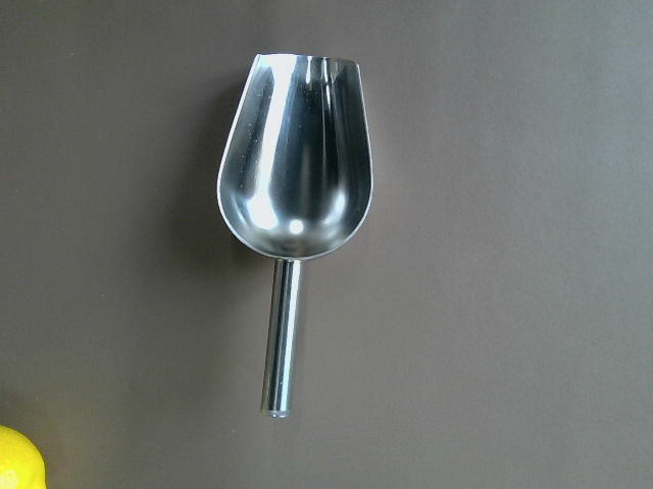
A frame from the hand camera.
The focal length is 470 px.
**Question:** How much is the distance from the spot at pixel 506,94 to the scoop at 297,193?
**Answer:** ~0.163 meters

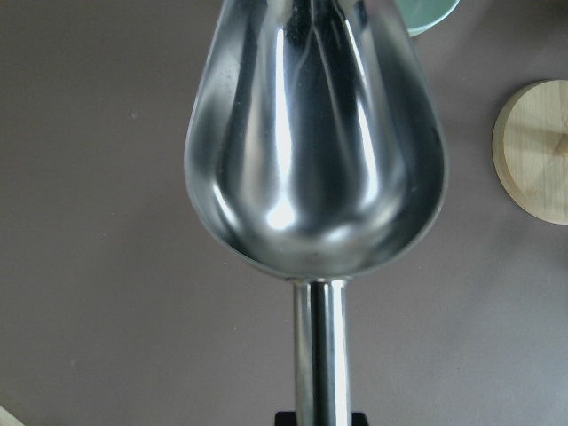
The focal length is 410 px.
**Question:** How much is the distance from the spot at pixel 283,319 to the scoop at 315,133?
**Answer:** ~0.274 meters

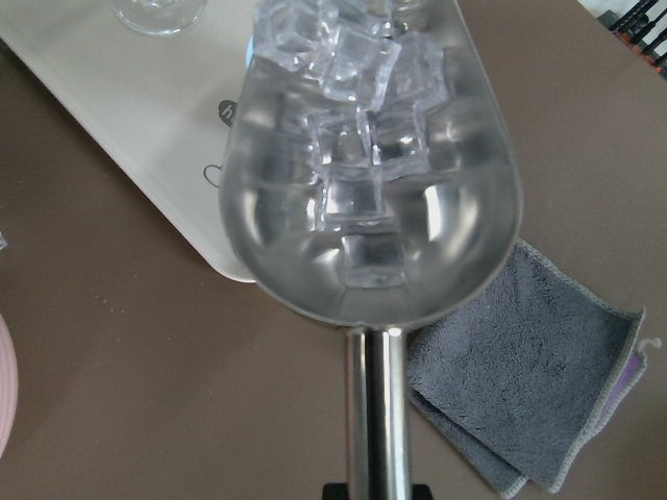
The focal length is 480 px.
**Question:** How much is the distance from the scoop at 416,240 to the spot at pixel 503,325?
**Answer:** ~0.192 meters

